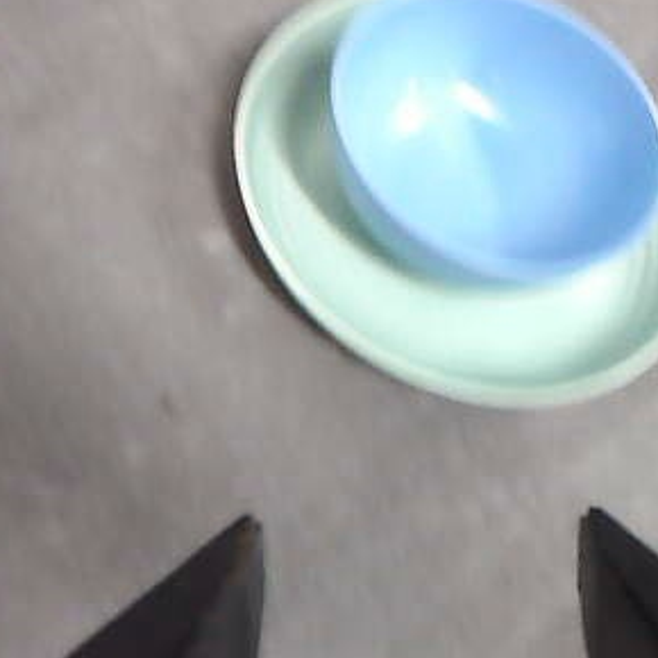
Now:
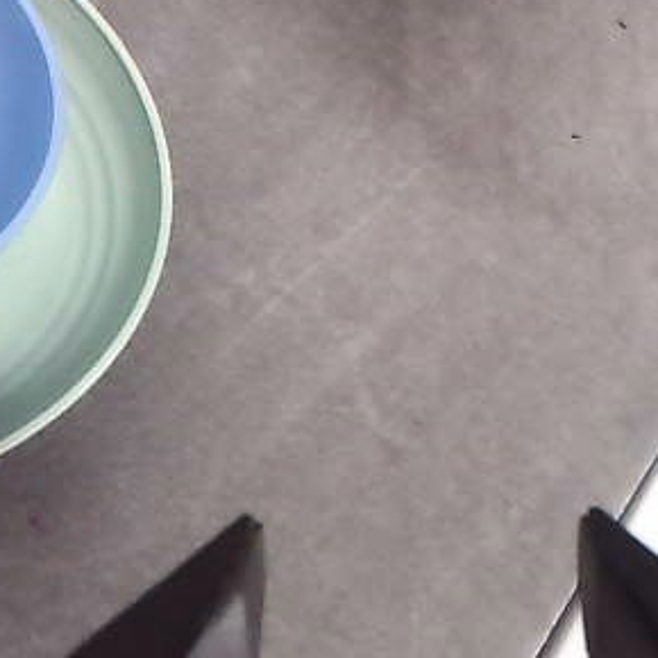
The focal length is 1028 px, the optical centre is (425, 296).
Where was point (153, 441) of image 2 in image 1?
[406, 647]
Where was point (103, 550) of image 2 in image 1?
out of view
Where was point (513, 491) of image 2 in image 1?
out of view
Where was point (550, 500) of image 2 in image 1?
out of view
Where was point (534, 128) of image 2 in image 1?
out of view
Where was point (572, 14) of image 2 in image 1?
out of view
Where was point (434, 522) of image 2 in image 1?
out of view
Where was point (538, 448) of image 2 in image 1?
out of view
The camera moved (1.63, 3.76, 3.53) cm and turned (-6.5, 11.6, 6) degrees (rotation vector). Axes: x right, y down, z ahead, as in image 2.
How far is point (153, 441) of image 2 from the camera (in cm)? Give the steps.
Same point in image 1: (406, 647)
Lens distortion: small
Without the rotation = (406, 647) rotated by (6.5, -11.6, -6) degrees = (229, 538)
Parallax in y = 538 − 441 = 97 px
Pixels from centre = 538 − 296 = 242 px
Depth = (focal length × move down − pixels from centre × move ahead) / parallax = (1028 × 3.76 − 242 × 3.53) / 97 = (3865.28 − 854.26) / 97 = 3011.02 / 97 = 31.0 cm
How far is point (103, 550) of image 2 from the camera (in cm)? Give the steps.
Same point in image 1: out of view, so can't triangulate
Depth ≈ 29.6 cm
